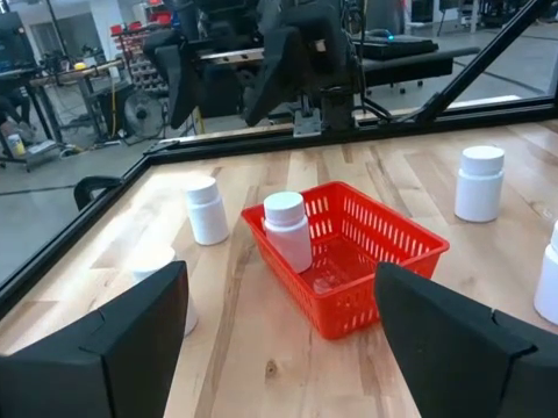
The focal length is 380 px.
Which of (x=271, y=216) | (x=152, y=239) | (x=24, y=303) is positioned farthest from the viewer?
(x=152, y=239)

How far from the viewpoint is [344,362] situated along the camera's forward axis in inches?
10.47

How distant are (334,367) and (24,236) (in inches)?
107.15

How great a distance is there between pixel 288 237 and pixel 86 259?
0.261 metres

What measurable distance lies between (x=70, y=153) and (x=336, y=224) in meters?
4.216

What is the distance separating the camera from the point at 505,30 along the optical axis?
59.7 centimetres

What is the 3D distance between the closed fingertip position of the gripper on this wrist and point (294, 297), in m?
0.221

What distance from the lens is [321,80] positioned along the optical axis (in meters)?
0.331

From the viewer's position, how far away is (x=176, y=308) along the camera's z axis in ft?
0.296

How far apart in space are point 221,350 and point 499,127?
1.926ft

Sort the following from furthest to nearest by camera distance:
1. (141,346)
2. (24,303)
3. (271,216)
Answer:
(24,303) → (271,216) → (141,346)

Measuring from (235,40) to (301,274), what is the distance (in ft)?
0.727

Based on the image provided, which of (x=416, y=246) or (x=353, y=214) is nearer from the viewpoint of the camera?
(x=416, y=246)

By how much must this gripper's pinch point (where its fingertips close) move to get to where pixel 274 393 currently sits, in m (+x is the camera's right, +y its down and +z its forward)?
(-0.004, 0.103, 0.140)

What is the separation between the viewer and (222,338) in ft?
0.979

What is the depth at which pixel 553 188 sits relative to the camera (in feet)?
1.448

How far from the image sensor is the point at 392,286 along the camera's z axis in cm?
9.8

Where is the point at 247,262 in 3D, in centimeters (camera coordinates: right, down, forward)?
(-3.4, 5.6, 38.7)

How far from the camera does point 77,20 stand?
3932 millimetres

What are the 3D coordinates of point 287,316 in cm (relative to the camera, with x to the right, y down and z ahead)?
(0.7, 8.9, 31.3)

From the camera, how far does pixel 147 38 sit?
0.353m

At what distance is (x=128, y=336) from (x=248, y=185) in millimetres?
509

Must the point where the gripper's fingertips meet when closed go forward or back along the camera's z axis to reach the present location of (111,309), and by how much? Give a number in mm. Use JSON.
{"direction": "back", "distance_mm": 38}

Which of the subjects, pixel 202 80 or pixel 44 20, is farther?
pixel 44 20

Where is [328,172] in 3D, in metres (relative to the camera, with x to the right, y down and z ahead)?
(0.072, -0.054, 0.569)

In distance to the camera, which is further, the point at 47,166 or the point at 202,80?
the point at 47,166

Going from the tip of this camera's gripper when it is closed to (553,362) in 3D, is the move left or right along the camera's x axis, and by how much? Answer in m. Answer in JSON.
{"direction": "right", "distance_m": 0.039}
